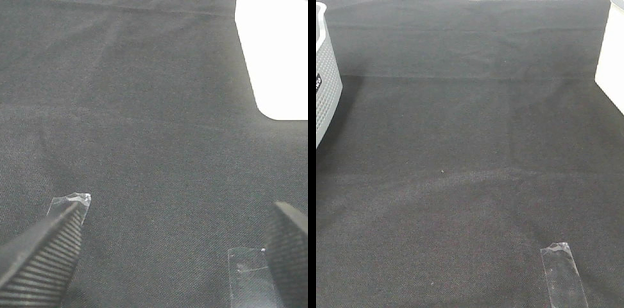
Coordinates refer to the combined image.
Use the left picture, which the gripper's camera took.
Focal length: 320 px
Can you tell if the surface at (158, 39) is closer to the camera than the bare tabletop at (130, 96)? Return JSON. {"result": false}
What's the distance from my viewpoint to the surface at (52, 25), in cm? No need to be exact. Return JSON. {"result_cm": 63}
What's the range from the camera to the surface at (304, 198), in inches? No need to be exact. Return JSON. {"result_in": 15}
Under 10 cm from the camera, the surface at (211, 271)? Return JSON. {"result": false}
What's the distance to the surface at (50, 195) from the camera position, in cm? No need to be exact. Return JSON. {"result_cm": 40}
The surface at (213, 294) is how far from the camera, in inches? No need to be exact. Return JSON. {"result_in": 13}
